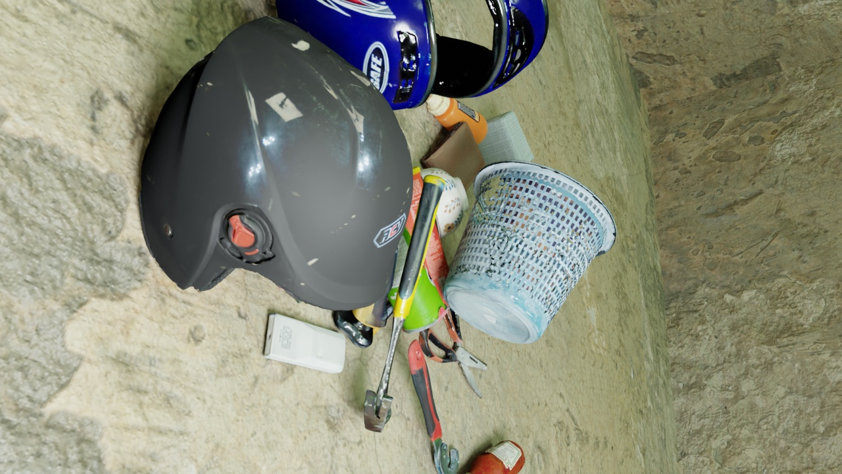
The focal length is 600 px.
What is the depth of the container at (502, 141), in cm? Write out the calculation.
Opposite edges: (508, 111), (527, 162)
Physical span across the view ≈ 11.1 cm
Apparent span = sqrt((527 - 508)^2 + (162 - 111)^2) = 54 px
Depth = focal length * physical span / apparent span = 600 * 11.1 / 54 = 123.3 cm
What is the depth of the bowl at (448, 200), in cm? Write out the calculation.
Opposite edges: (428, 168), (449, 233)
Physical span across the view ≈ 10.8 cm
Apparent span = sqrt((449 - 428)^2 + (233 - 168)^2) = 68 px
Depth = focal length * physical span / apparent span = 600 * 10.8 / 68 = 95.3 cm
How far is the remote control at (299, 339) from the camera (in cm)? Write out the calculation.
Opposite edges: (265, 334), (345, 353)
Physical span across the view ≈ 9.5 cm
Apparent span = sqrt((345 - 265)^2 + (353 - 334)^2) = 82 px
Depth = focal length * physical span / apparent span = 600 * 9.5 / 82 = 69.5 cm
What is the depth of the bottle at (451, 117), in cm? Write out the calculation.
Opposite edges: (426, 99), (486, 134)
Physical span across the view ≈ 12.6 cm
Apparent span = sqrt((486 - 426)^2 + (134 - 99)^2) = 69 px
Depth = focal length * physical span / apparent span = 600 * 12.6 / 69 = 109.6 cm
